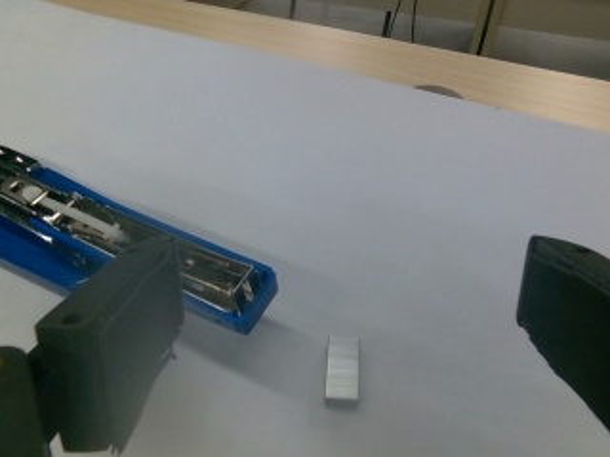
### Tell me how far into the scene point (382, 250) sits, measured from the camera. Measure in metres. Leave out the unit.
0.198

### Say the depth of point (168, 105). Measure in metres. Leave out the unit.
0.289

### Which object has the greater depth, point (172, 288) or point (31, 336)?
point (31, 336)

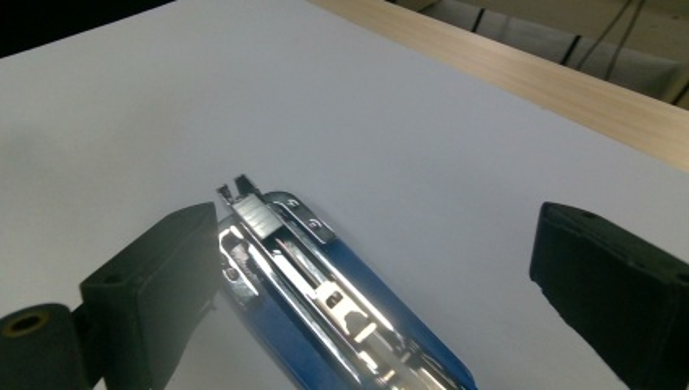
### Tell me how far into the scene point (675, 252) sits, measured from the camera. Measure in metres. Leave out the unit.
0.168

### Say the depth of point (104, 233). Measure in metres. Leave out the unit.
0.195

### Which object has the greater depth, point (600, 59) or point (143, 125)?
point (600, 59)

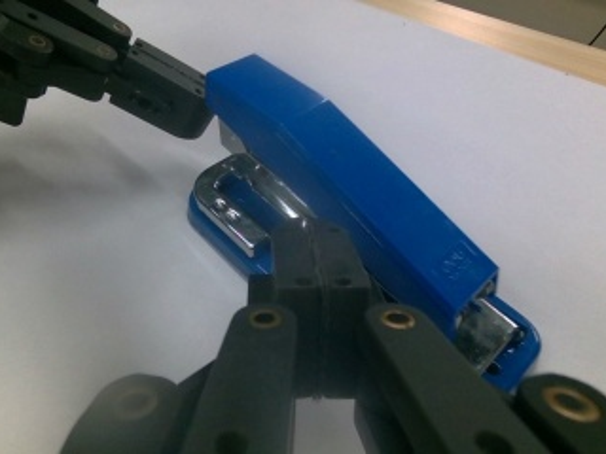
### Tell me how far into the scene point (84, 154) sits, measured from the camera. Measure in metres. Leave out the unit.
0.200

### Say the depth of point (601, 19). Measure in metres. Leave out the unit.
1.067

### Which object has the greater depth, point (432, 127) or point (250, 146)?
point (432, 127)

